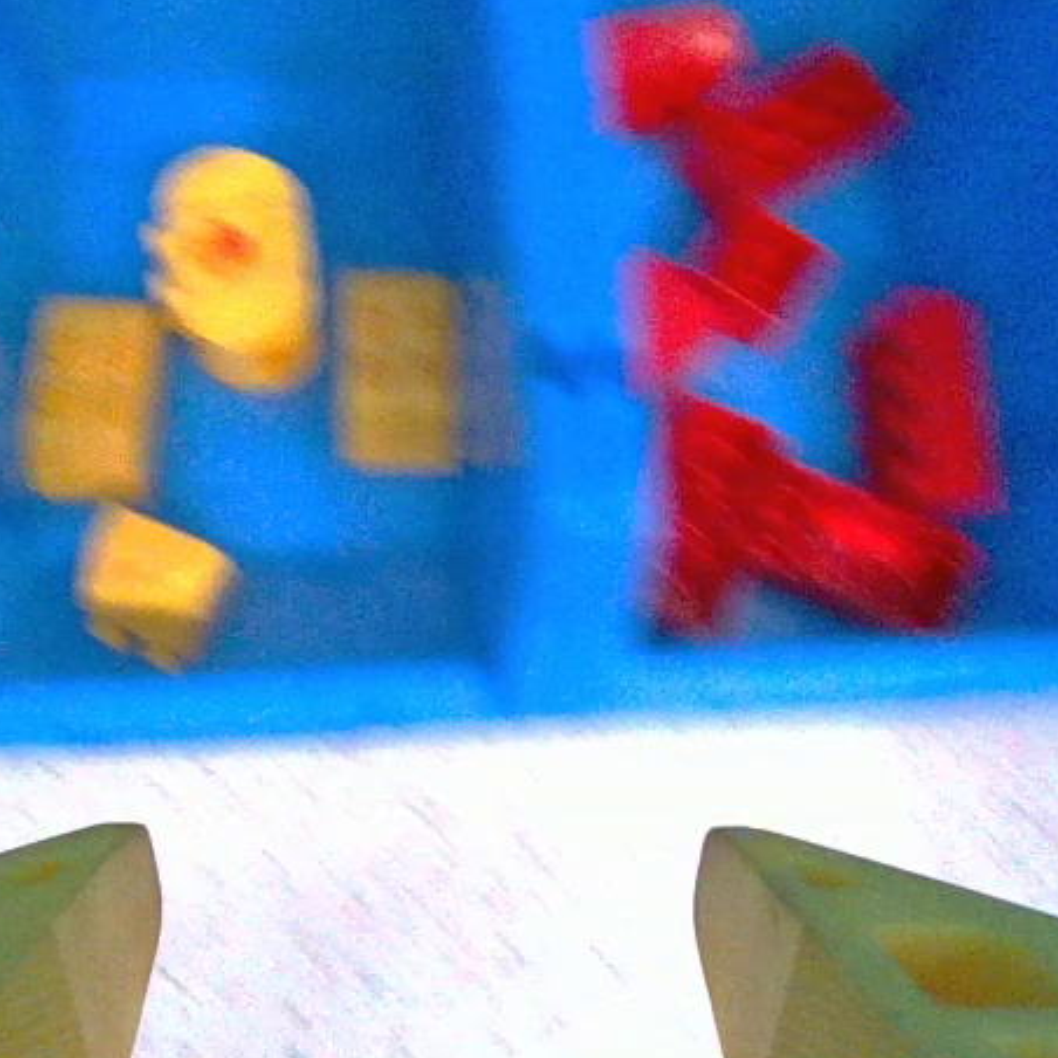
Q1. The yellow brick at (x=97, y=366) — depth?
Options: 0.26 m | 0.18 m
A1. 0.26 m

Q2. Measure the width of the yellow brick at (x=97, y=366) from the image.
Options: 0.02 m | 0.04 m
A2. 0.04 m

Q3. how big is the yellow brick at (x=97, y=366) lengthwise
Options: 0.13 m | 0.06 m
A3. 0.06 m

